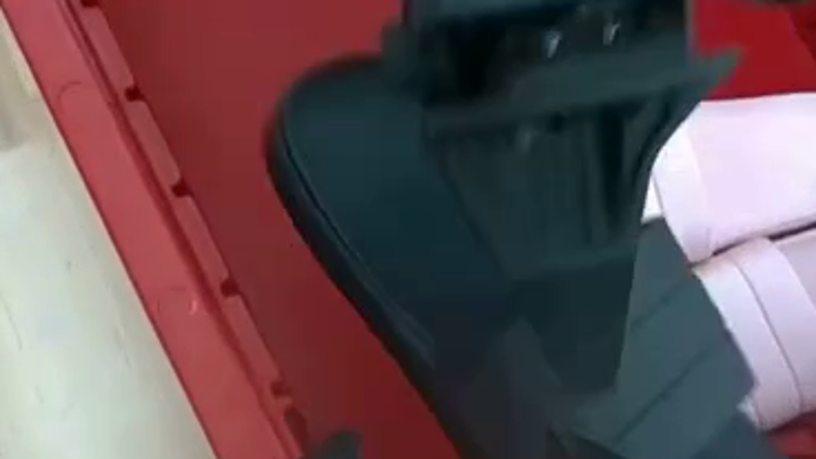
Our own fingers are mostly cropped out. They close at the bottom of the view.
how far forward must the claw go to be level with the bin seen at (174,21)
33.8cm or so.

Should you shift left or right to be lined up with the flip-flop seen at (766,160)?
Right, I think.

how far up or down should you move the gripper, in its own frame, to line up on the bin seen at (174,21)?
Go 7.6cm up.

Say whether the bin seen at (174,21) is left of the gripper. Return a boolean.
True

